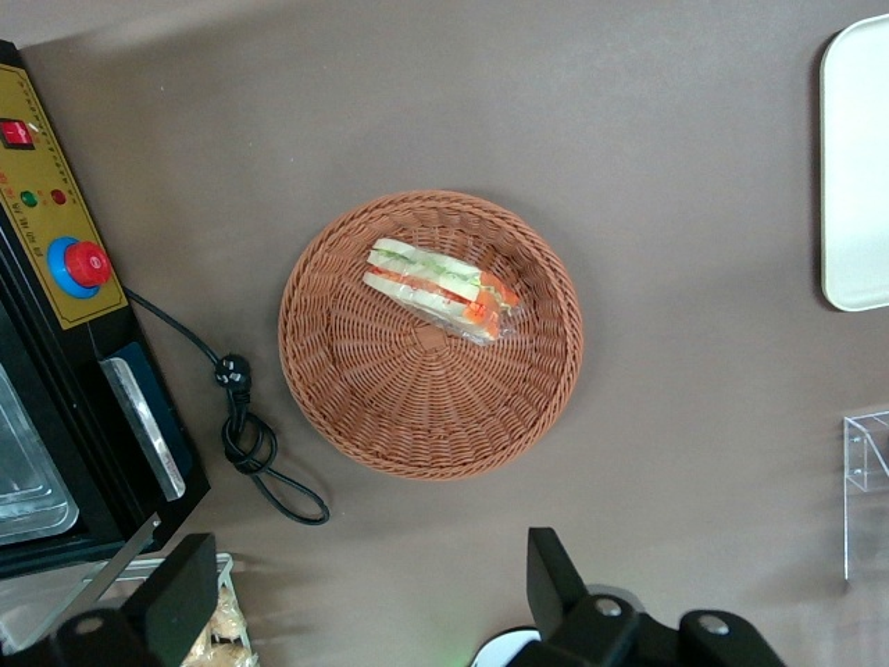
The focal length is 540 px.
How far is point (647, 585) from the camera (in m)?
0.651
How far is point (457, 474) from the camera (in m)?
0.542
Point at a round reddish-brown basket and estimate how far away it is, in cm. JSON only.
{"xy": [424, 403], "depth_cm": 56.7}
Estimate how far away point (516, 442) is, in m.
0.540
